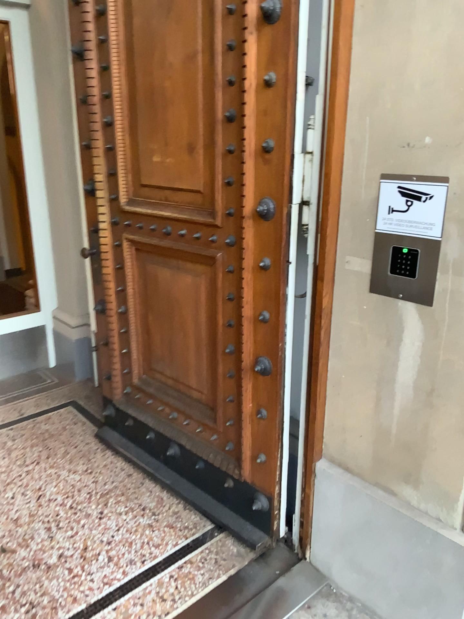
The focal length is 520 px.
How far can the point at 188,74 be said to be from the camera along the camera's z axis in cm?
186

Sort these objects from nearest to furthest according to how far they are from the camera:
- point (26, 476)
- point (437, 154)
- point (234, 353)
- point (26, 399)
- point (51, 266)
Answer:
point (437, 154) < point (234, 353) < point (26, 476) < point (26, 399) < point (51, 266)

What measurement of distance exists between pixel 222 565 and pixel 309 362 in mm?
876

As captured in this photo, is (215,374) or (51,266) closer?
(215,374)

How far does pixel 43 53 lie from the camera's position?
3.03 meters

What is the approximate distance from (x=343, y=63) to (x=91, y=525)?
197 cm

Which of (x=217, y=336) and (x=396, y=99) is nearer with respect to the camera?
(x=396, y=99)

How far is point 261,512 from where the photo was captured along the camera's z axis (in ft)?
6.83

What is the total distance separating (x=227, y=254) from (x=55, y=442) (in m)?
1.53

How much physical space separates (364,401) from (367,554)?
1.76 feet

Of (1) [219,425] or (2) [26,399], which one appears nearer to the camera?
(1) [219,425]

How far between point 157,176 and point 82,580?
1.57m

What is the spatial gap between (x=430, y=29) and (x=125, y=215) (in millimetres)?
1411

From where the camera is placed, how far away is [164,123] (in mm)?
2008

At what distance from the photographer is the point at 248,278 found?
5.98 feet

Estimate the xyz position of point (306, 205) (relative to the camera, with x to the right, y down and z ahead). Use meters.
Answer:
(0.24, -0.31, 1.65)

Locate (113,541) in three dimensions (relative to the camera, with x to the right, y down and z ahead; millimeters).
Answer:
(-472, 959, 2068)

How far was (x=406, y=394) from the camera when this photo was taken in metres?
1.55

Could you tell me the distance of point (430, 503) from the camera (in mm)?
1560

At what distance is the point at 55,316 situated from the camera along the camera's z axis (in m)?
3.56

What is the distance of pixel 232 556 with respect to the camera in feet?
6.59

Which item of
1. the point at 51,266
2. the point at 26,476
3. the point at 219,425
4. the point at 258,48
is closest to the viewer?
the point at 258,48

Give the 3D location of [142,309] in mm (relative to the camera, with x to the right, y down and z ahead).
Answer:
(-409, 31, 2381)
